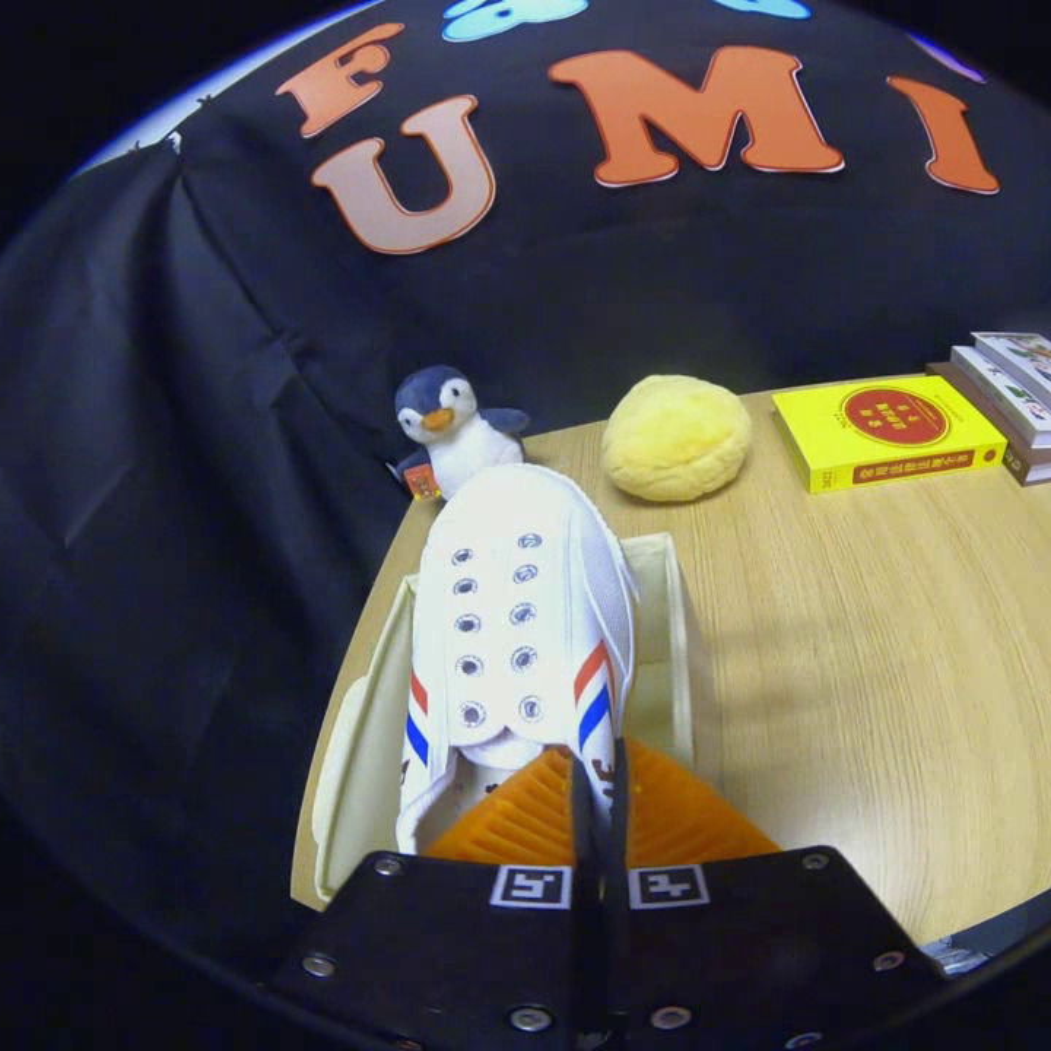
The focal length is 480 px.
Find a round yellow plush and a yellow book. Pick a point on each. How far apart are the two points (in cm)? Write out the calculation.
Round yellow plush: pixel (678, 435), depth ≈ 48.3 cm
Yellow book: pixel (888, 429), depth ≈ 48.8 cm
Difference in the image plane ≈ 26.8 cm
Depth difference = 48.8 - 48.3 = 0.5 cm
Straight-line distance = √(difference in the image plane² + depth difference²) = √(26.8² + 0.5²) = 26.8 cm
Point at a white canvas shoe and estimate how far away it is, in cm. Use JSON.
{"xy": [514, 613], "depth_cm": 15.5}
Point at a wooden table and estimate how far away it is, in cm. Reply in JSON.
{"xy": [964, 657], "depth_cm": 31.7}
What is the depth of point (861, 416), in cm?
51.9
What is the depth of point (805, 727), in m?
0.33
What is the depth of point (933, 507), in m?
0.44
